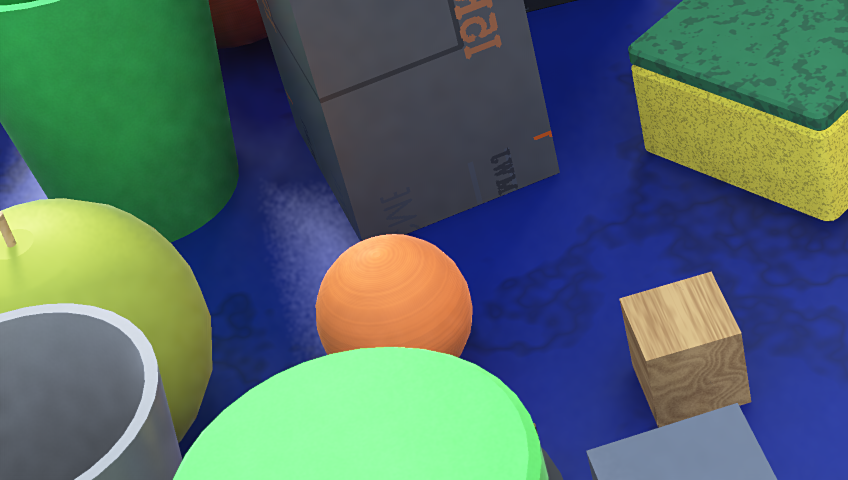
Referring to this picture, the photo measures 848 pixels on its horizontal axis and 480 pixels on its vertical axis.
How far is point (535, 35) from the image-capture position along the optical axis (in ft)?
2.17

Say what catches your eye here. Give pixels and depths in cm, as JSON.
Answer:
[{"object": "cube", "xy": [686, 349], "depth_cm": 49.8}]

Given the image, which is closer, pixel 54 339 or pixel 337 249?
pixel 54 339

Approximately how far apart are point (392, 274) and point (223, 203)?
0.12 meters

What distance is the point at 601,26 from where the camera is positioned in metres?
0.66

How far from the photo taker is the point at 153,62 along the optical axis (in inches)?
22.47

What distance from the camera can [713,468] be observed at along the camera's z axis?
1.475ft

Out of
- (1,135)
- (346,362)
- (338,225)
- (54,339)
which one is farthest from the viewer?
(1,135)

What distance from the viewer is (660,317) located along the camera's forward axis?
50.8 centimetres

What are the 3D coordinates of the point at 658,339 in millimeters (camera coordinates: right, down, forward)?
(60, 25, 502)

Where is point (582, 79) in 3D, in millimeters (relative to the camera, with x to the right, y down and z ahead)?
(51, -52, 636)

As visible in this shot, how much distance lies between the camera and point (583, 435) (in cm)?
51.8

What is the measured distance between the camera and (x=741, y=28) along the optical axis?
0.57 metres

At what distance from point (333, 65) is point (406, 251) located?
62mm

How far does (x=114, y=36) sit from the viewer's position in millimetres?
557

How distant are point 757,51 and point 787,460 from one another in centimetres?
12.7

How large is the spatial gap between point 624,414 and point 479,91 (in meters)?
0.11

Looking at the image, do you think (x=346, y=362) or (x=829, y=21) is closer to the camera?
(x=346, y=362)
